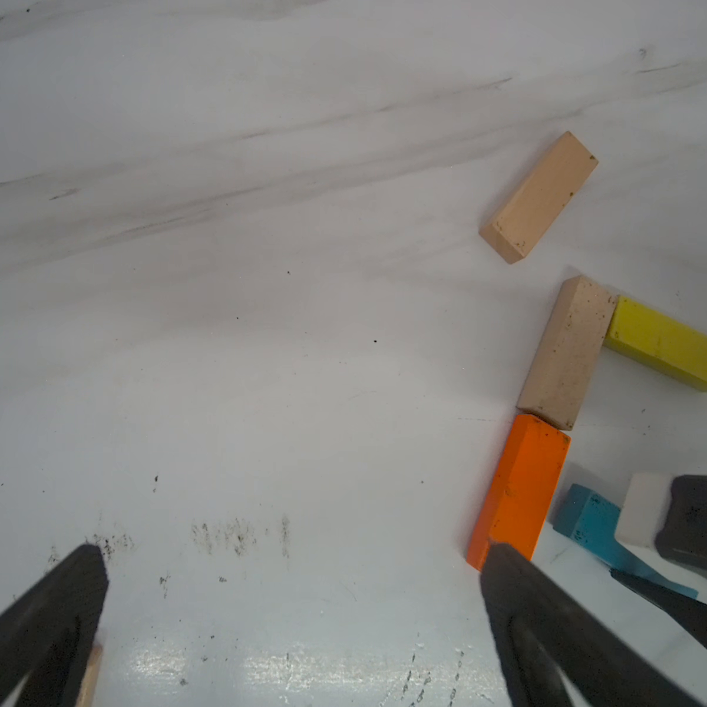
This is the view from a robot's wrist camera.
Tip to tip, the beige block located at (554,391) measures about 0.089 m.
